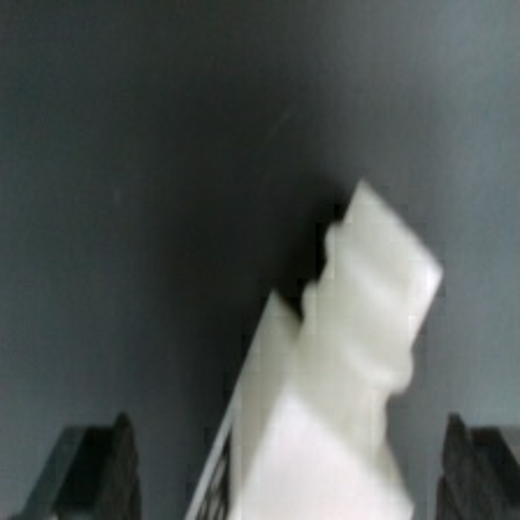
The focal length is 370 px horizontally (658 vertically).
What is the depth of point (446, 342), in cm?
10.1
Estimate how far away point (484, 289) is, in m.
0.099
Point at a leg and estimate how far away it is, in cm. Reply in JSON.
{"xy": [326, 372], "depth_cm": 7.2}
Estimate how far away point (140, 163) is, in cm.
8.9
